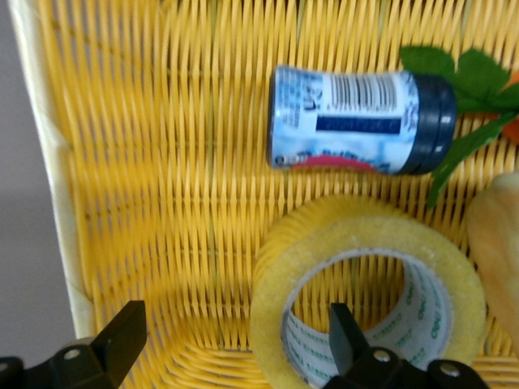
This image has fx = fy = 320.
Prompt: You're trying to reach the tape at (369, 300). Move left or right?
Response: Right.

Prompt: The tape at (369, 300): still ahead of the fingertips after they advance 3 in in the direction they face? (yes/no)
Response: No.

